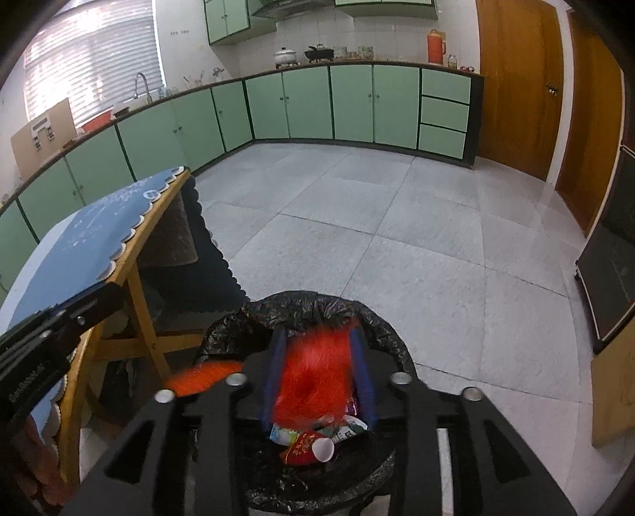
**Is it more than 0.02 metres from the camera to the spot at pixel <409, 419>?**
Yes.

**What is the distance between the spot at pixel <485, 348> and the spot at pixel <287, 271>, measured point to point? (in m) Answer in a sentence.**
The spot at pixel <485, 348> and the spot at pixel <287, 271> are 0.747 metres apart.

**Please determine how far apart the spot at pixel <392, 119> and the spot at pixel <500, 310> are. (in m) Answer in a sentence.**
Between the spot at pixel <392, 119> and the spot at pixel <500, 310>, the distance is 1.618 metres.

**Report the point-to-point distance between the spot at pixel <185, 163> and the spot at pixel <409, 419>. (in m) Answer in a sentence.**
The spot at pixel <185, 163> and the spot at pixel <409, 419> sit about 2.208 metres from each other.

**How far does the camera sit from the spot at pixel <279, 178>? (in m) Answer in a sentence.**
The spot at pixel <279, 178> is at a depth of 1.529 metres.

**How far into the scene is the spot at pixel <500, 310>, counting from the camera? (in m) Answer in a sentence.**
The camera sees the spot at pixel <500, 310> at a depth of 0.683 metres.

